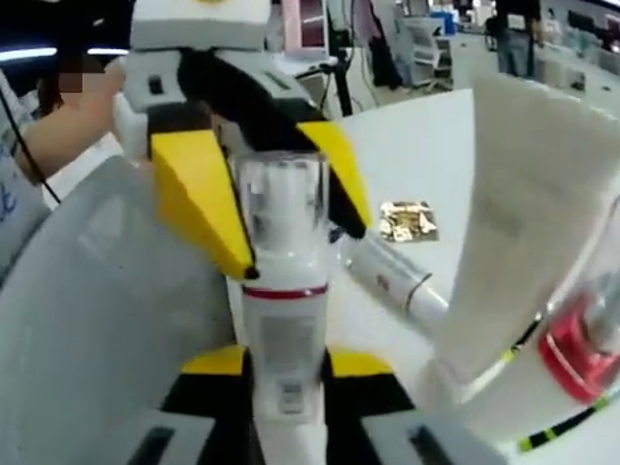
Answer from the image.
What depth would a depth sensor at the camera report for the gold sachet at <406, 223>? Roughly is fine. Reply in plain English.
The depth is 0.29 m.

Checking: how far is the spot at <337, 269> from the white bottle at <286, 319>? Roughly is fine. Reply in plain English.
I'd say 0.18 m.

In three-dimensional space, how far apart are the white tube at <397, 279> and the gold sachet at <406, 223>? Roughly is fine. Reply in plain English.
0.10 m

